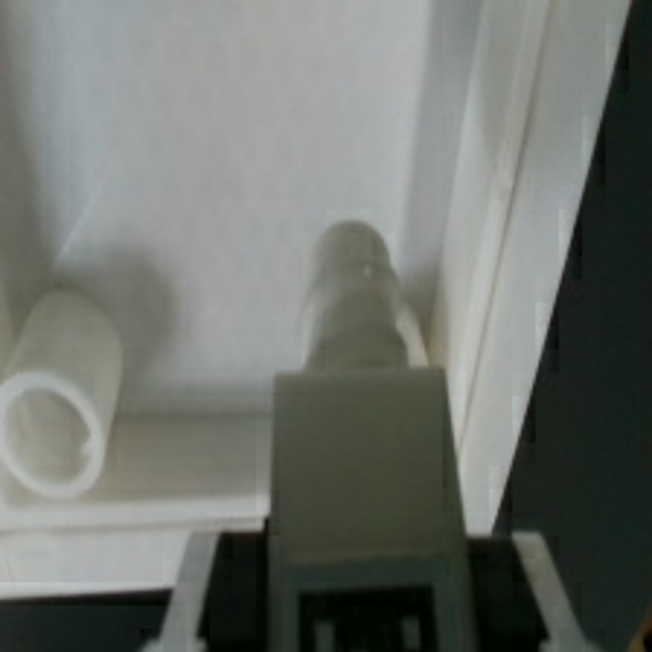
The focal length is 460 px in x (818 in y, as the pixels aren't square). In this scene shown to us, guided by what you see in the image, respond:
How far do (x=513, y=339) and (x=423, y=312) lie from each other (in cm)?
3.5

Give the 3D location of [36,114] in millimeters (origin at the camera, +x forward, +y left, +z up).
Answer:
(137, 88, 35)

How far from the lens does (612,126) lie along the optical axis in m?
0.163

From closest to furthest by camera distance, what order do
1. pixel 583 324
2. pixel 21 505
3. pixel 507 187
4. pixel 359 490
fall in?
pixel 359 490 → pixel 507 187 → pixel 21 505 → pixel 583 324

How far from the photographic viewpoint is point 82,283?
0.157m

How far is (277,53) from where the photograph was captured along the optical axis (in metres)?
0.139

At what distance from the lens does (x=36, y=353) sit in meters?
0.147

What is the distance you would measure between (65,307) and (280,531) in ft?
0.380

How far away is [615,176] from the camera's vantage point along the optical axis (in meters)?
0.170

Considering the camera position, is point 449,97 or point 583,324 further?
point 583,324

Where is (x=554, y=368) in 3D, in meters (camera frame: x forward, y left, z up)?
(0.200, -0.097, -0.012)

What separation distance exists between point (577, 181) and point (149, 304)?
0.456 feet

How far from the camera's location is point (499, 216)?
0.140 m

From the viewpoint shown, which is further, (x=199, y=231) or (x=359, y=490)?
(x=199, y=231)

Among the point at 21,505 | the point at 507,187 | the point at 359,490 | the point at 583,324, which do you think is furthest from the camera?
the point at 583,324

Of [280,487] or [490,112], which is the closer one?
[280,487]

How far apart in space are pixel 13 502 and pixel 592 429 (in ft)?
0.791

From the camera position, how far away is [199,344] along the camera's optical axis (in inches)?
6.59

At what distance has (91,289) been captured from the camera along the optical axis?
158 millimetres

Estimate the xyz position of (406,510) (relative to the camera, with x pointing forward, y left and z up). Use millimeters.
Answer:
(75, -12, -17)

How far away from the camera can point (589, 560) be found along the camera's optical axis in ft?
0.830

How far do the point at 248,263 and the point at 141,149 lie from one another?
0.039 metres
